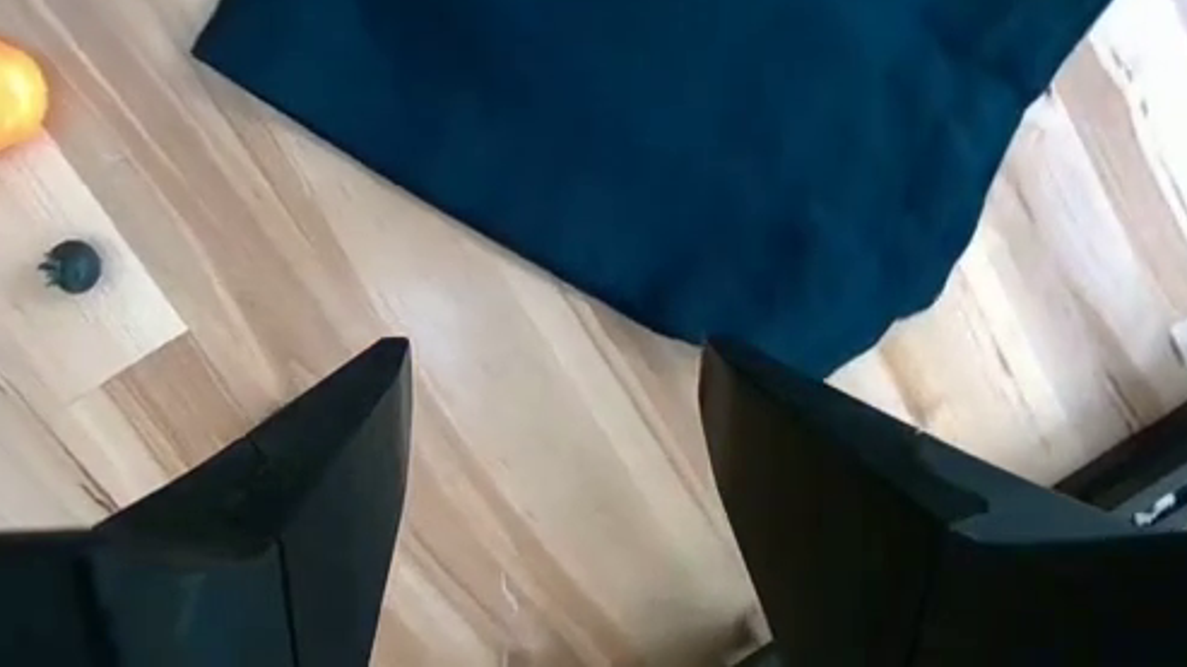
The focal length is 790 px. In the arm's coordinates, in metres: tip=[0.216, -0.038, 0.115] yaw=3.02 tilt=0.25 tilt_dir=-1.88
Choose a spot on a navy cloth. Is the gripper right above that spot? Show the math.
Navy cloth: at (682, 27)
Spot straight below the gripper: (508, 250)
Offset right in the picture: about 0.050 m
Offset up in the picture: about 0.064 m
Picture right, in the arm's axes = (cos(yaw), sin(yaw)) = (cos(3.02), sin(3.02)) = (-0.993, 0.121)
Picture up, in the arm's axes = (-sin(yaw), cos(yaw)) = (-0.121, -0.993)
Move = offset right * picture right + offset up * picture up = 0.050 * (-0.993, 0.121) + 0.064 * (-0.121, -0.993) = (-0.057, -0.058) m
Target = tip + move = (0.216, -0.038) + (-0.057, -0.058) = (0.159, -0.096) m
Length of the move = sqrt((-0.057)^2 + (-0.058)^2) = 0.081 m
Lined up (within 0.02 m)? 0.081 >= 0.02, so no
